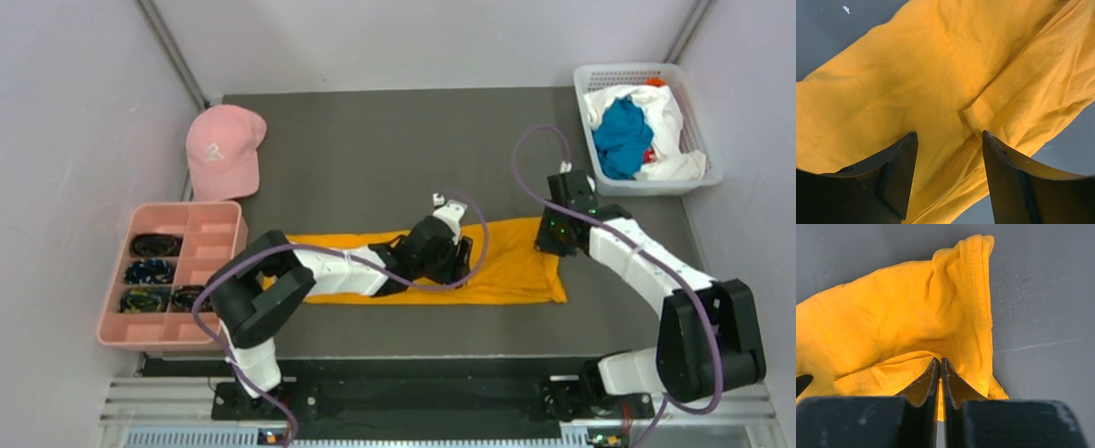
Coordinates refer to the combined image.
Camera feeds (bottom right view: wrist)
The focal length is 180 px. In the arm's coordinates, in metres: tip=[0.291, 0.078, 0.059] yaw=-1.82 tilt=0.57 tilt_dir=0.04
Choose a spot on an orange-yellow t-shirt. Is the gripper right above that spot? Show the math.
Orange-yellow t-shirt: pixel (890, 317)
Going straight down, the gripper lands at: (943, 354)
Error right in the picture: about -0.049 m
Error up in the picture: about 0.031 m
Picture right, in the arm's axes = (cos(yaw), sin(yaw)) = (cos(-1.82), sin(-1.82)) = (-0.247, -0.969)
Picture up, in the arm's axes = (-sin(yaw), cos(yaw)) = (0.969, -0.247)
Move = error right * picture right + error up * picture up = -0.049 * (-0.247, -0.969) + 0.031 * (0.969, -0.247) = (0.042, 0.040) m
New position = tip + move = (0.291, 0.078) + (0.042, 0.040) = (0.333, 0.118) m
Distance to move = sqrt(0.042^2 + 0.040^2) = 0.058 m
Lined up (within 0.02 m)? 0.058 >= 0.02, so no
